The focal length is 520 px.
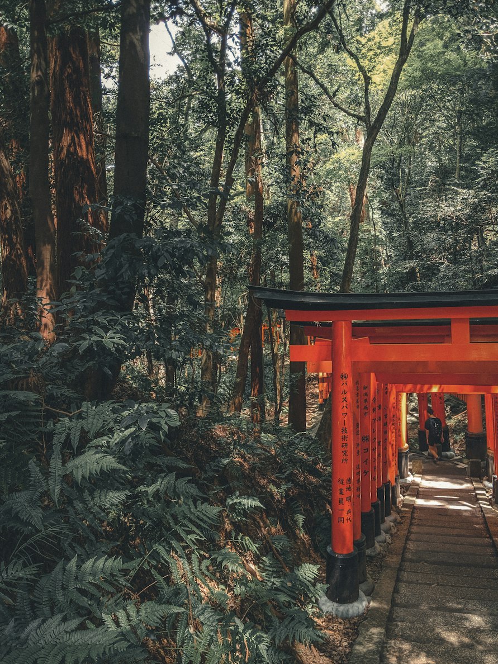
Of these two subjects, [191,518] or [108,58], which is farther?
[108,58]

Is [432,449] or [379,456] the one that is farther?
[432,449]

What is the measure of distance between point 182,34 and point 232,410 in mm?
7505

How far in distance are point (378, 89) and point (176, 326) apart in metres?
20.8

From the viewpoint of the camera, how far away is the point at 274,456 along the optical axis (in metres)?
7.25

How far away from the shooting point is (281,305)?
223 inches

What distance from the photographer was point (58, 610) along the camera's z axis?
2791mm

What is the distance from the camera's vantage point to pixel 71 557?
3.16 meters

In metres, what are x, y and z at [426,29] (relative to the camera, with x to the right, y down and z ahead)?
(6.49, -11.03, 18.77)

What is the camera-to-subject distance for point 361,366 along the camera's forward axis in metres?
6.77

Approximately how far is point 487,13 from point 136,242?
34.9 feet

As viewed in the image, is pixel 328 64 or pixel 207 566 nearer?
pixel 207 566

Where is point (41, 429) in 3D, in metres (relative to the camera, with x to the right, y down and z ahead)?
(-1.41, 0.66, 3.54)

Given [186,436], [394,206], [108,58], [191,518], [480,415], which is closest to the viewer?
[191,518]

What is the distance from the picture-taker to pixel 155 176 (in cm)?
538

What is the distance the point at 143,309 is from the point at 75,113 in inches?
102

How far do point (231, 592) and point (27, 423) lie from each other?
2.26 metres

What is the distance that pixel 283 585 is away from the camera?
16.6 feet

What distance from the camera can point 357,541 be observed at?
707cm

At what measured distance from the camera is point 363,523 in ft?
27.2

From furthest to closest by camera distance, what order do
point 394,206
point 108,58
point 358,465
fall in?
1. point 394,206
2. point 108,58
3. point 358,465

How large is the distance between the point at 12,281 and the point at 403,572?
6903 mm

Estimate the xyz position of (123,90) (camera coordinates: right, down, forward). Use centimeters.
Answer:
(-113, -218, 468)
